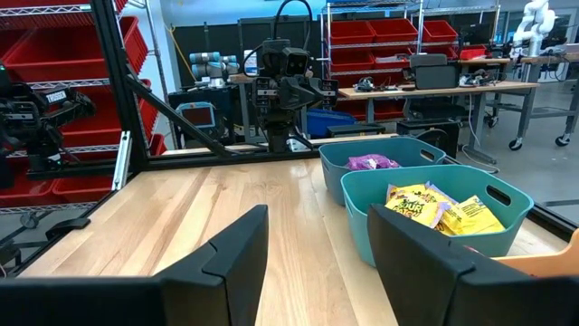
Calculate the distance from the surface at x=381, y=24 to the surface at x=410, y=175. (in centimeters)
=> I'd say 366.2 cm.
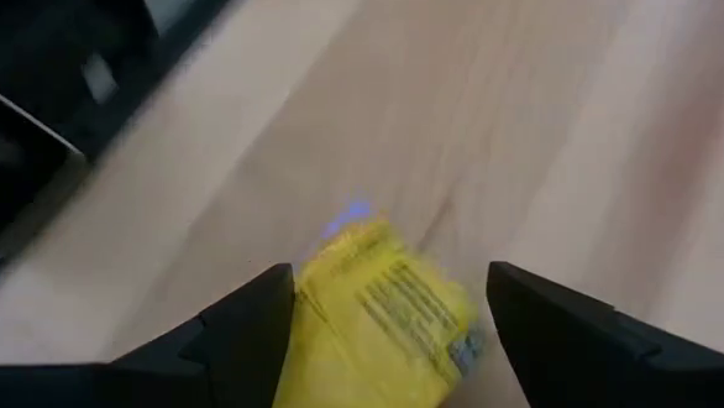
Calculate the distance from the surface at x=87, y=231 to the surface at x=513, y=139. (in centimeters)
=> I'd say 15.3 cm.
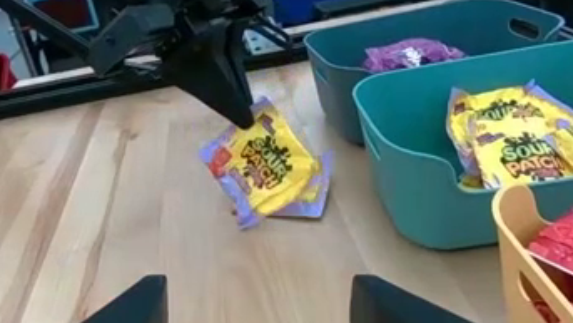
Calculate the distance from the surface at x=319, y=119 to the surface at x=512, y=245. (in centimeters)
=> I'd say 34.8 cm.
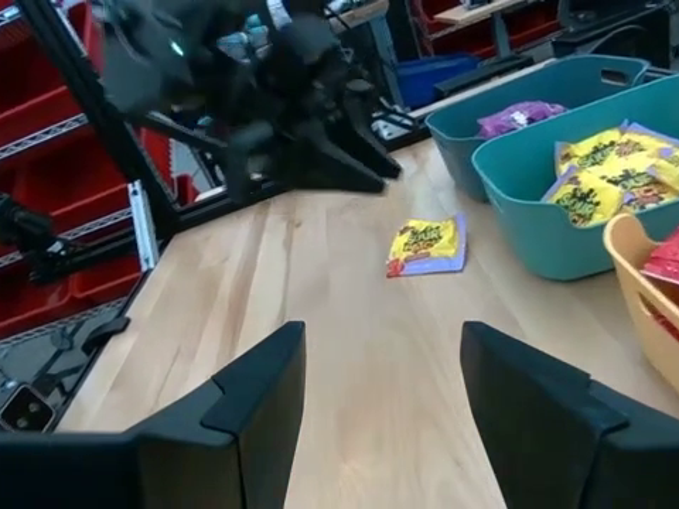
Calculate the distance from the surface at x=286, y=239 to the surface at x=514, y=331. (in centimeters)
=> I'd say 34.2 cm.
